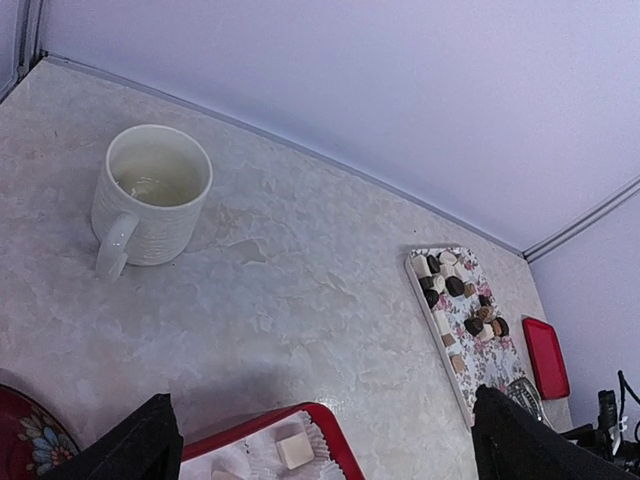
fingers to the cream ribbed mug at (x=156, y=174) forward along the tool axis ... 9 inches.
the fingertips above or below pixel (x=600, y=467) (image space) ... Above.
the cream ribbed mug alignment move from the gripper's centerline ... 6 inches left / 0 inches up.
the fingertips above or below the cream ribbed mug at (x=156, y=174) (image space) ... Below.
